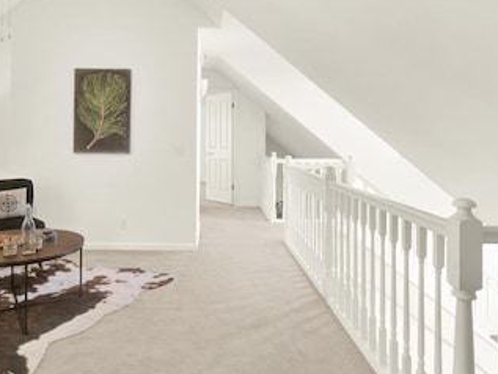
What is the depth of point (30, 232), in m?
2.92
